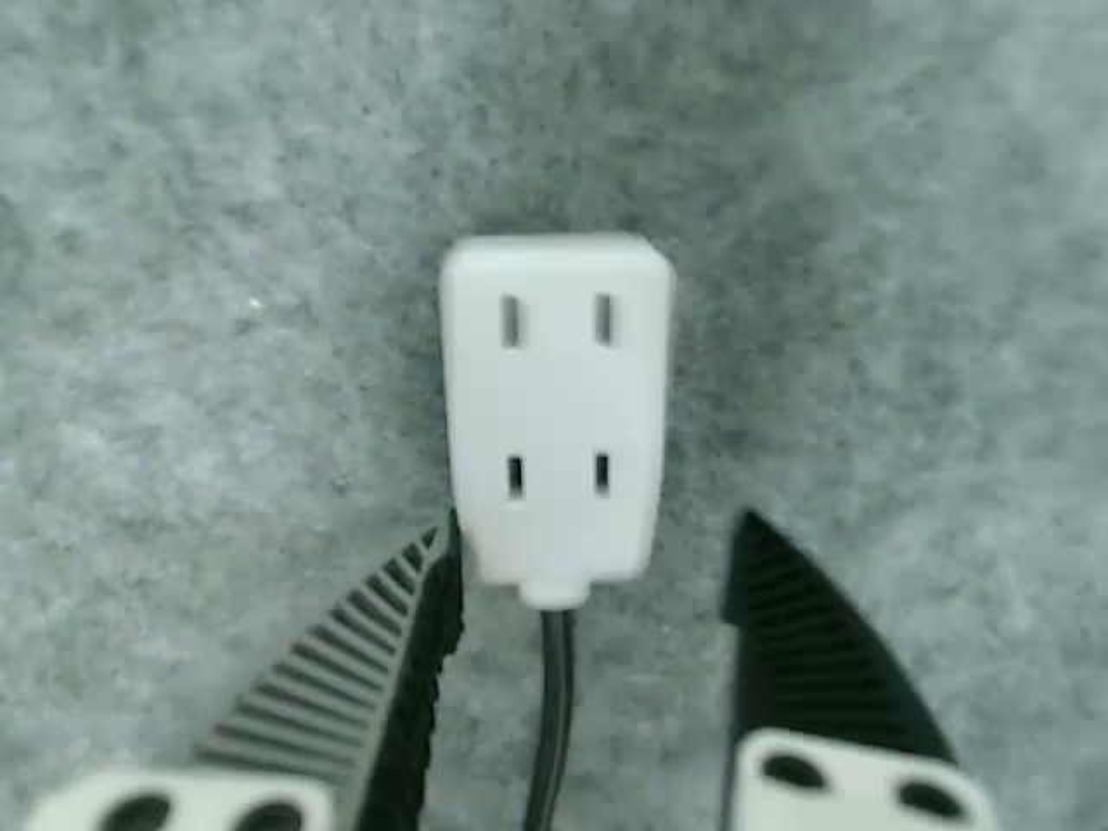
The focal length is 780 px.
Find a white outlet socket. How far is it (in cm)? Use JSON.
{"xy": [556, 405], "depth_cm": 10.8}
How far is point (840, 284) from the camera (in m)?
0.13
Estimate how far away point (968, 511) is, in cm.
14.0
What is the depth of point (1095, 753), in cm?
15.7
